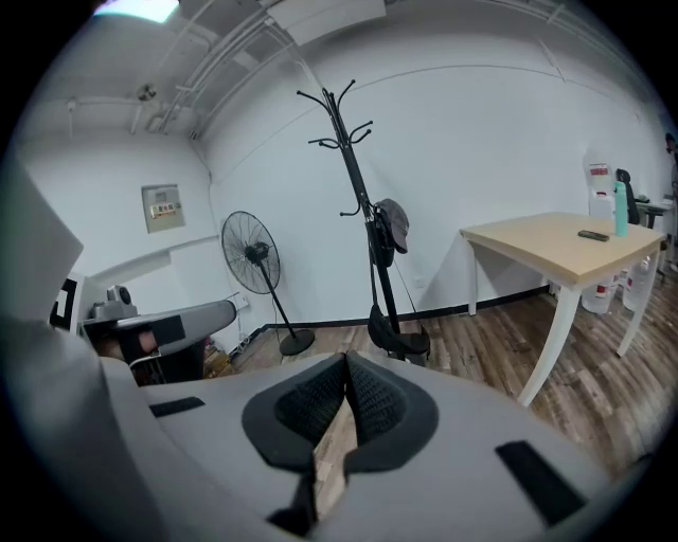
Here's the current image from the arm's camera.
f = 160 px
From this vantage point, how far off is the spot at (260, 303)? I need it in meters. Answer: Roughly 2.18 meters from the viewpoint.
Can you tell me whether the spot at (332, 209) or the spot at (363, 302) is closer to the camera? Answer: The closer one is the spot at (332, 209).
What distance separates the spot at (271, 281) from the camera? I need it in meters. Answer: Close to 1.59 meters.
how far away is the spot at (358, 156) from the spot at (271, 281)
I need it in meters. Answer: Somewhere around 1.43 meters.
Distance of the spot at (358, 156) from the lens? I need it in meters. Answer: Depth: 1.18 meters.
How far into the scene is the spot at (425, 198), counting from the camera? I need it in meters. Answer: Its depth is about 1.13 meters.
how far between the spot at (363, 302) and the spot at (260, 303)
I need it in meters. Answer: approx 1.52 meters
